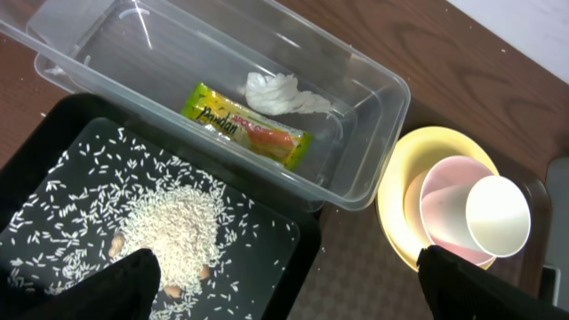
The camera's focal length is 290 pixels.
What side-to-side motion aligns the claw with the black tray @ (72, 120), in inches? Estimate: 8.1 in left.
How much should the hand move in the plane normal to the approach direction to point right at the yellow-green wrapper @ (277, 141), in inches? The gripper should go 0.4 in left and 1.8 in down.
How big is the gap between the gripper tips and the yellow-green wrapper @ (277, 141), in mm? 221 mm from the fingertips.
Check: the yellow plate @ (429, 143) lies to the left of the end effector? Nope.
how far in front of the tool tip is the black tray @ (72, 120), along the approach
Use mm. Around 191 mm to go.
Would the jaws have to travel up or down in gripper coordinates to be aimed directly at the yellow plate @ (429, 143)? In gripper coordinates, pointing straight at the yellow plate @ (429, 143) requires the gripper to move down.
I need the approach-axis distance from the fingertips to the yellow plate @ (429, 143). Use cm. 26.9 cm forward.
